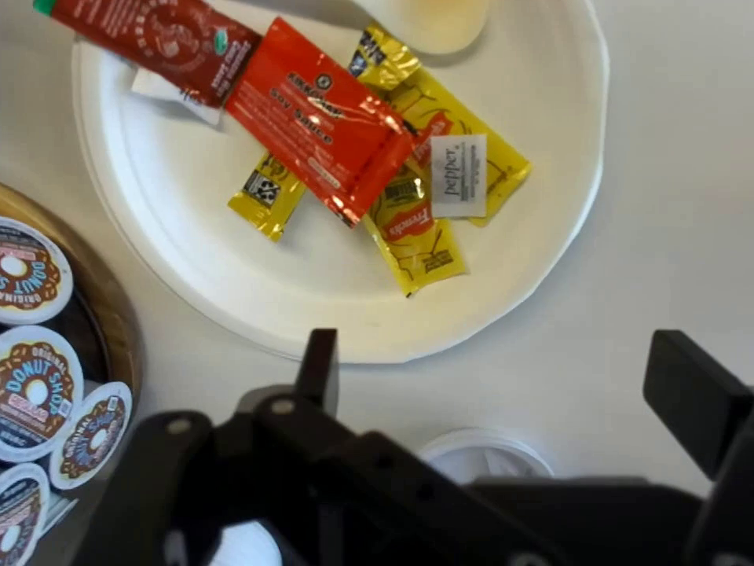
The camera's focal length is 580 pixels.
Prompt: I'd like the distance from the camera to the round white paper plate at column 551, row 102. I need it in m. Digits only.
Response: 0.25

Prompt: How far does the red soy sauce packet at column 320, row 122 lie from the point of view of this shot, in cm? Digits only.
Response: 24

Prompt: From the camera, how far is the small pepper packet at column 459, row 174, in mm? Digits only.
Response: 259

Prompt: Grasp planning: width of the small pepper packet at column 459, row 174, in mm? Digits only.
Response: 25

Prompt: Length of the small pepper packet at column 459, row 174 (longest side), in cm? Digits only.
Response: 4

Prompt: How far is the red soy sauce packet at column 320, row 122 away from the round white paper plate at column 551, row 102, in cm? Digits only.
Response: 10

